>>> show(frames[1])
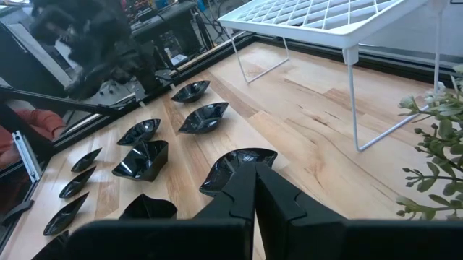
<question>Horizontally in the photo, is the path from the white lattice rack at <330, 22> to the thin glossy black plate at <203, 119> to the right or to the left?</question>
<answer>left</answer>
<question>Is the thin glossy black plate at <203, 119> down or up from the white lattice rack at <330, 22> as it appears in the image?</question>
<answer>down</answer>
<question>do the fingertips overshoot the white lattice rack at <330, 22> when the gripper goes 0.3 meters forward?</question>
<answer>Yes.</answer>
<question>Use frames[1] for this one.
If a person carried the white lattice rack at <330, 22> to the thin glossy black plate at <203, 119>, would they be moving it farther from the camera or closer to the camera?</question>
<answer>farther</answer>
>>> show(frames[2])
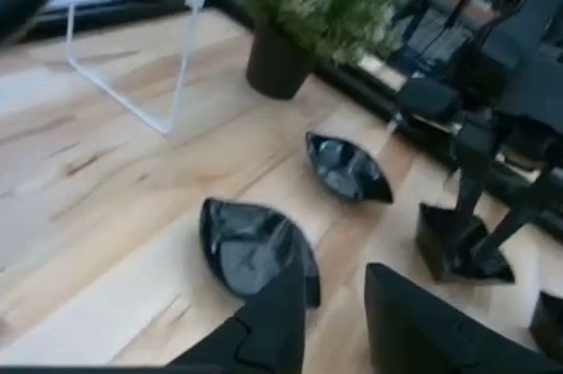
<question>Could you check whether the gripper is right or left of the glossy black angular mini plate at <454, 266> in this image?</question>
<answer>left</answer>
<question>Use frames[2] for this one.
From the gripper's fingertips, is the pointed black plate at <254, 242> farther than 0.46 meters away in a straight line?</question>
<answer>No.</answer>
